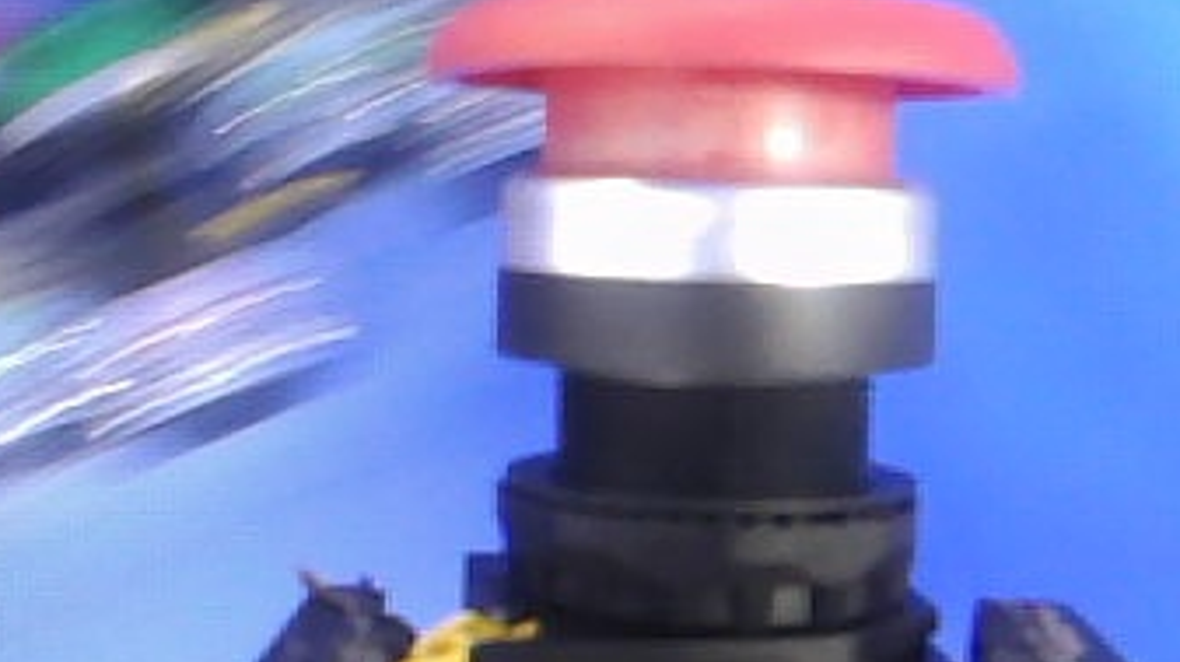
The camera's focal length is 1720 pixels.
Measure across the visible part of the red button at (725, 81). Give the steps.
True span ≈ 3.5 cm
Endpoints: (435, 71), (973, 91)
Apparent span = sqrt((973 - 435)^2 + (91 - 71)^2) = 538 px
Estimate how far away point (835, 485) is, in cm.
10.8
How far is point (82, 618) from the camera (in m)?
0.321
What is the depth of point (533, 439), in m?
0.347
